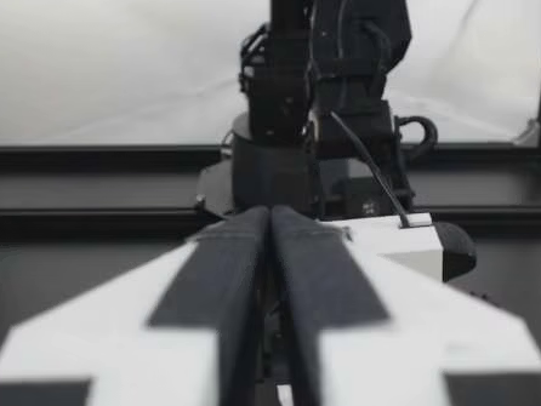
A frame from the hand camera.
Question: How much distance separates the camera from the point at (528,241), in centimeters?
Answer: 69.6

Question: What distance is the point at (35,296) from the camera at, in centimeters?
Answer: 63.9

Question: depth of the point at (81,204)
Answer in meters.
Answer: 0.770

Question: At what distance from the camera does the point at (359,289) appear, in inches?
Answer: 3.1

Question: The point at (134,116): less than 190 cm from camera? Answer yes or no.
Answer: yes

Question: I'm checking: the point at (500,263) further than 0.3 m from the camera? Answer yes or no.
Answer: yes

